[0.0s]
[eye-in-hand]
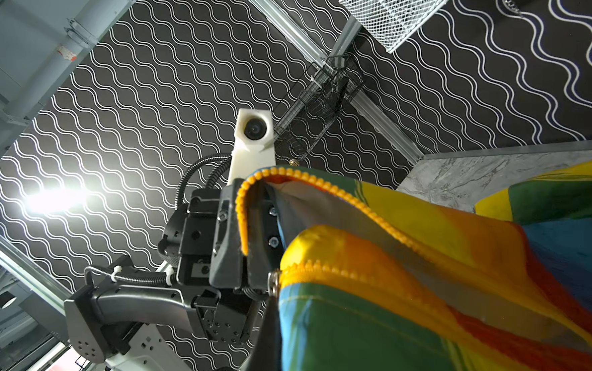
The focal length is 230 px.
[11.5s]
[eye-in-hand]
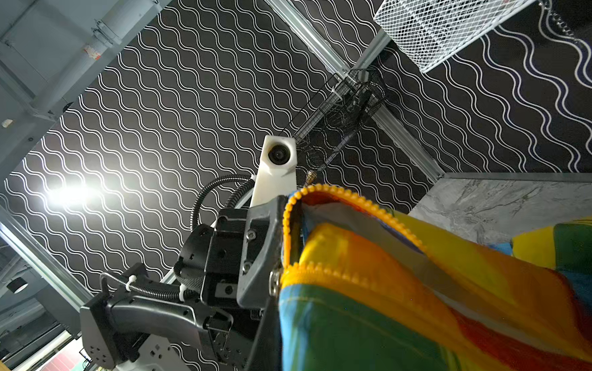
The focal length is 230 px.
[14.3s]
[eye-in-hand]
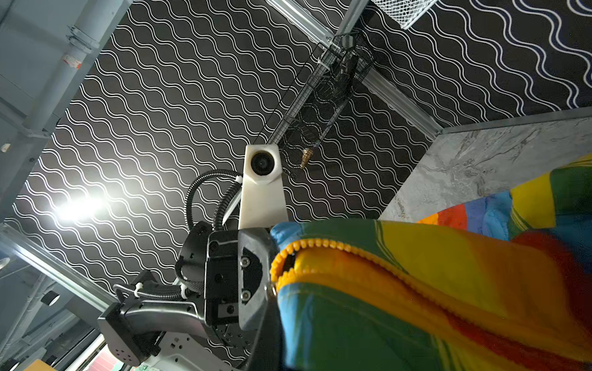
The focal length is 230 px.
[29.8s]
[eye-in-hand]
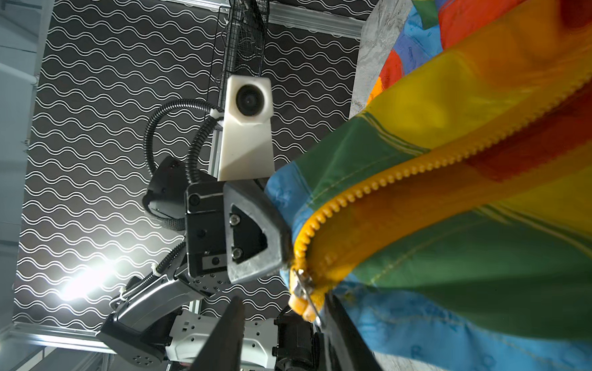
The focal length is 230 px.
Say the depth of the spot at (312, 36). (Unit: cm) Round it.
72 cm
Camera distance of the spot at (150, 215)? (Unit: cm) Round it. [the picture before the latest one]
68 cm
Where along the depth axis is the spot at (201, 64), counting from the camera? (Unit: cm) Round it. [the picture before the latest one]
65 cm
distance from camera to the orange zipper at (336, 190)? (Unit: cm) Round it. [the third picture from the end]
9 cm
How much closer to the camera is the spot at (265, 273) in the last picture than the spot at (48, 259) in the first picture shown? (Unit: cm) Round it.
52 cm
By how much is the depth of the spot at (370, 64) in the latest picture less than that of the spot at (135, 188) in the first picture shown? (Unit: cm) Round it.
10 cm
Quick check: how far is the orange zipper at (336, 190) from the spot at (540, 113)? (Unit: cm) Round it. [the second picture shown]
52 cm
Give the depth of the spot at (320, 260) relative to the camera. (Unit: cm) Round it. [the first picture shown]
8 cm
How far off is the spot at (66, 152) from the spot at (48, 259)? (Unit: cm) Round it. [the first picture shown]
30 cm
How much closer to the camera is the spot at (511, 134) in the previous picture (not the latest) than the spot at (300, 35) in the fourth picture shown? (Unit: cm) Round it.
25 cm
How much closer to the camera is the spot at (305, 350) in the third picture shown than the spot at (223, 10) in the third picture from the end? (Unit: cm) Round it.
60 cm
